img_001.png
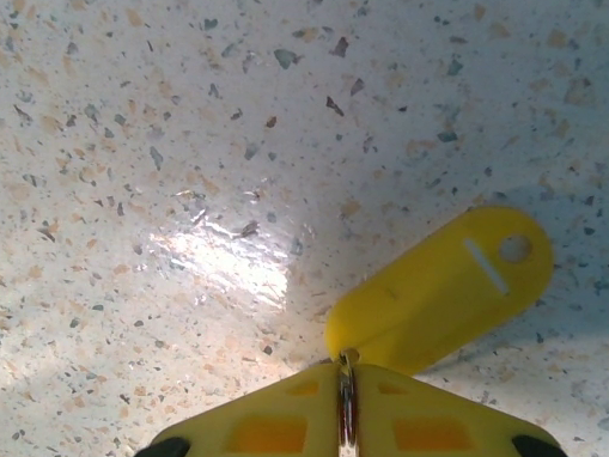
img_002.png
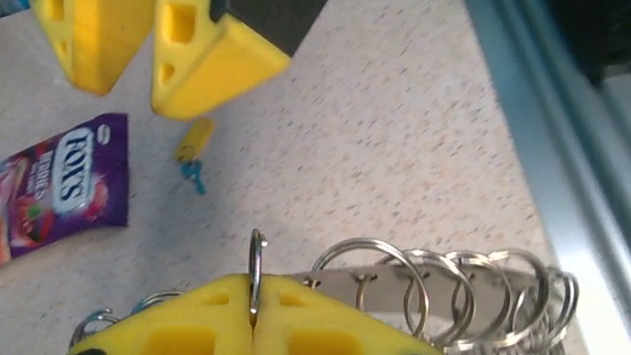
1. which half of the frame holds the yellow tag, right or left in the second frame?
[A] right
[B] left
B
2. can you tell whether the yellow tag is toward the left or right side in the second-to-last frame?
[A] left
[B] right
B
